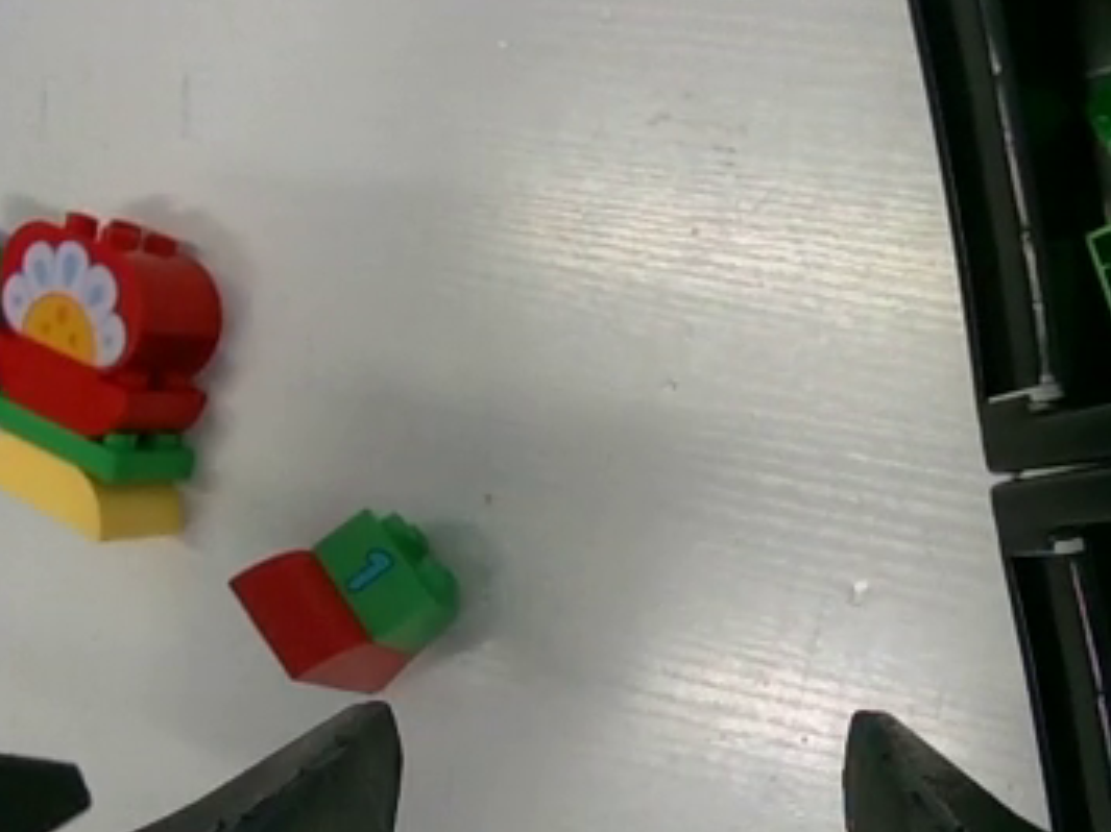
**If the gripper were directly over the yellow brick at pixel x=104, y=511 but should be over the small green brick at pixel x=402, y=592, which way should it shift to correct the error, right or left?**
right

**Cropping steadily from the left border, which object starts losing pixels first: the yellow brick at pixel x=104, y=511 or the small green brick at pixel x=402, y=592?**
the yellow brick

